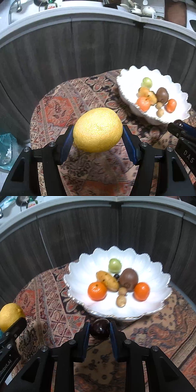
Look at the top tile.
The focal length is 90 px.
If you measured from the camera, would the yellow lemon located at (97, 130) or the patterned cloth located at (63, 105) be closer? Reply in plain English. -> Comparing how far the yellow lemon located at (97, 130) and the patterned cloth located at (63, 105) are from the camera, the nearer is the yellow lemon.
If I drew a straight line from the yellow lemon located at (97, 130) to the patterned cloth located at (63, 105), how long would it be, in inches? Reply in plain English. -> The yellow lemon located at (97, 130) and the patterned cloth located at (63, 105) are 9.1 inches apart.
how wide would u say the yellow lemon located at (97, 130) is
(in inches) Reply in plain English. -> The physical width of the yellow lemon located at (97, 130) comes out to 2.2 inches.
